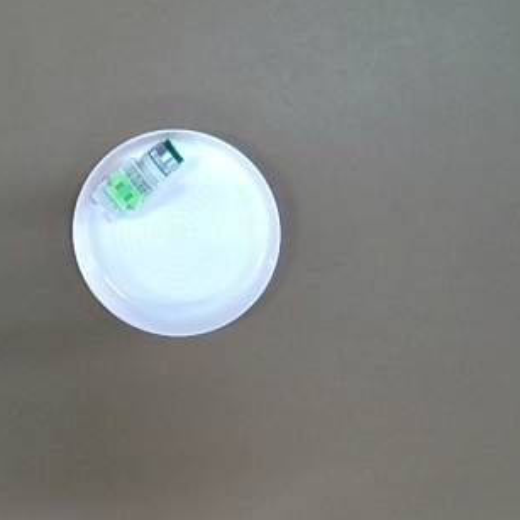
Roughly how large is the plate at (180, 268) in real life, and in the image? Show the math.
Physical size ≈ 18.4 cm
Edge pixels: (102, 159), (250, 306)
Apparent size = √((250 - 102)² + (306 - 159)²) = 209 px
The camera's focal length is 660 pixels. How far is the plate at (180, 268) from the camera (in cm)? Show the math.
Depth = focal length · physical size / apparent size = 660 · 18.4 / 209 = 58.1 cm
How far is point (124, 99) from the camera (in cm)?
56.4
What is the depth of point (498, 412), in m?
0.643
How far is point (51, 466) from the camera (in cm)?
66.6
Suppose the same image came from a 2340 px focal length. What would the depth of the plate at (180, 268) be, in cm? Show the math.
Depth = focal length · physical size / apparent size = 2340 · 18.4 / 209 = 206.0 cm
